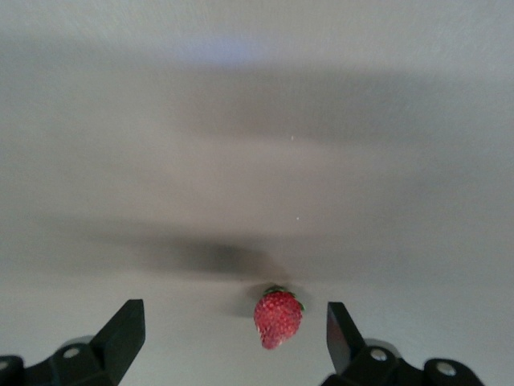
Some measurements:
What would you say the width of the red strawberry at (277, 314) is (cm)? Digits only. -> 3.0
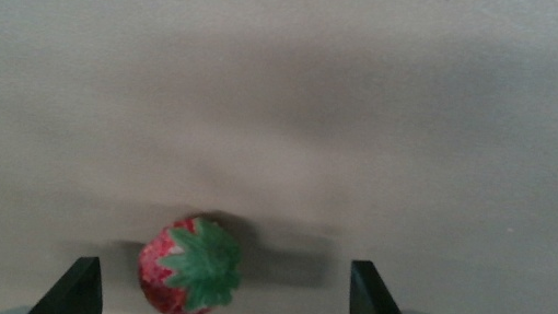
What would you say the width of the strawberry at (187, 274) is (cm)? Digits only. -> 3.4
